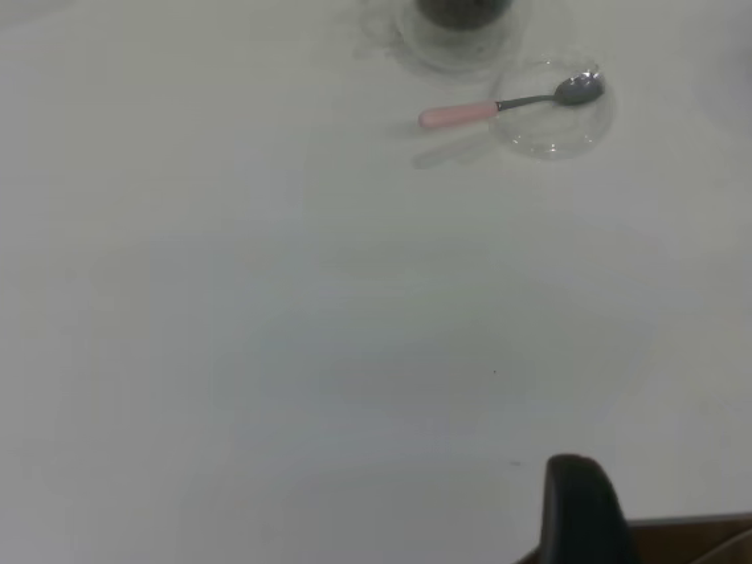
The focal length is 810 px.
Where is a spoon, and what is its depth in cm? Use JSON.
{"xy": [581, 89], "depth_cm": 58.5}
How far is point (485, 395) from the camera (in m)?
0.50
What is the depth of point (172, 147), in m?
0.58
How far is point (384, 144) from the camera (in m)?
0.58
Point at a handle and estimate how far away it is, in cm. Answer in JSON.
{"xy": [437, 118], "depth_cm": 57.7}
